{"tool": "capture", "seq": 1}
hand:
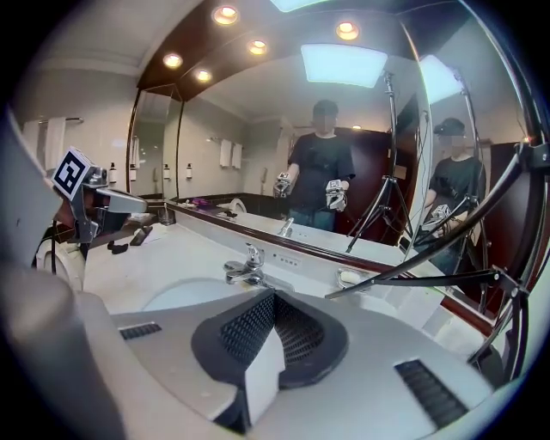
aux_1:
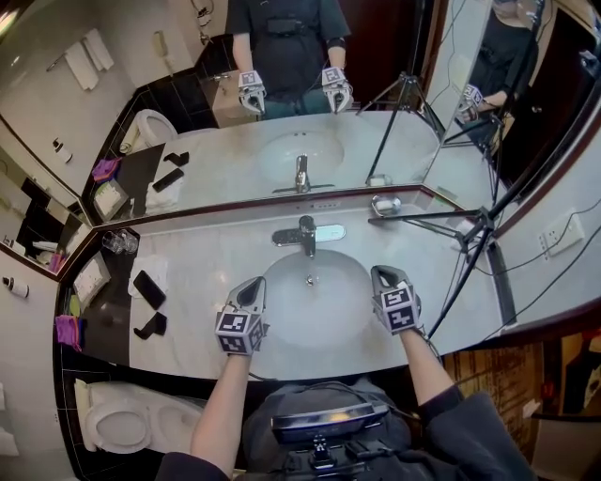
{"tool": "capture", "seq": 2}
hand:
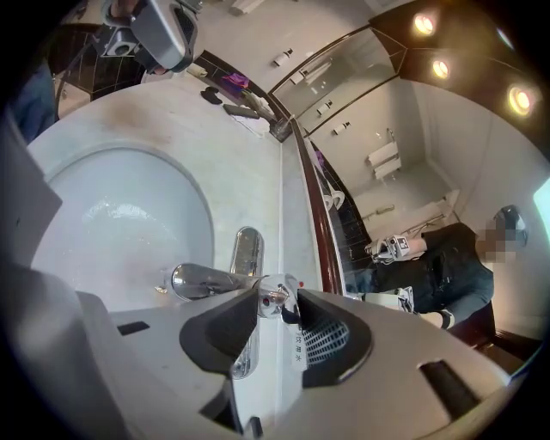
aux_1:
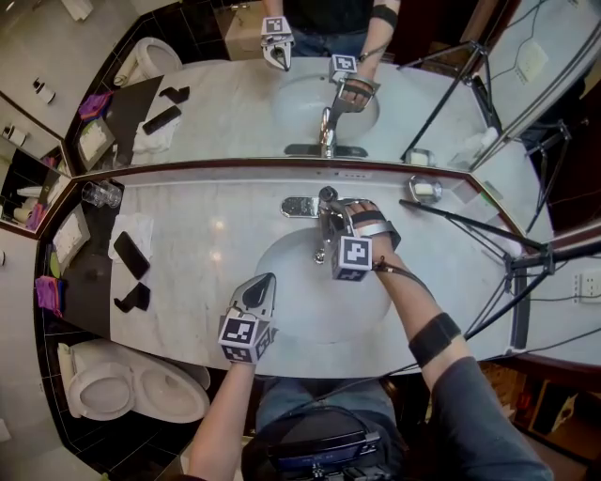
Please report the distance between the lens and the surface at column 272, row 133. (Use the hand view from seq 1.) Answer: ~171.3 cm
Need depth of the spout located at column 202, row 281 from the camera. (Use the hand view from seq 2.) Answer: ~9.4 cm
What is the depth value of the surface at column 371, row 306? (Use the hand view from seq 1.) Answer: ~30.0 cm
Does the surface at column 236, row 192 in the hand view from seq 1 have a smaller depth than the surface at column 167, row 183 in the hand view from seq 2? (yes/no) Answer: no
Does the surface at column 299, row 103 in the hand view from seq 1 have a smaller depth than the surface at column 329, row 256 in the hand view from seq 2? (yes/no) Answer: no
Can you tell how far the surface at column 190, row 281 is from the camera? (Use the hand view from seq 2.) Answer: ~8.5 cm
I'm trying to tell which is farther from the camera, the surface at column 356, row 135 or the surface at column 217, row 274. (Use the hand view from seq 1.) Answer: the surface at column 356, row 135
